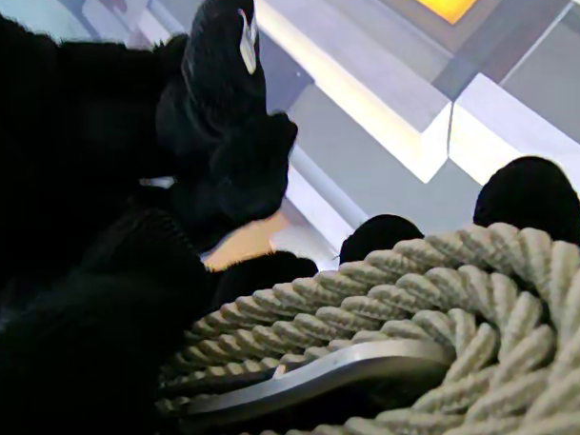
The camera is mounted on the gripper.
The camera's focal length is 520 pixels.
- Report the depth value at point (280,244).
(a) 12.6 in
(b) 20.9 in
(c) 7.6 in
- (b) 20.9 in
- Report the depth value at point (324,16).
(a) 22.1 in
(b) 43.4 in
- (a) 22.1 in
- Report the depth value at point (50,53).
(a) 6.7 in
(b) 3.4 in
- (a) 6.7 in
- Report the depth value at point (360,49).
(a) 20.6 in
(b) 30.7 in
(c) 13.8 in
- (a) 20.6 in
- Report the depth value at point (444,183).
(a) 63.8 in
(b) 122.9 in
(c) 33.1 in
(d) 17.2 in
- (d) 17.2 in
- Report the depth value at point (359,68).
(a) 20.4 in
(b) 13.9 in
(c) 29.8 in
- (a) 20.4 in
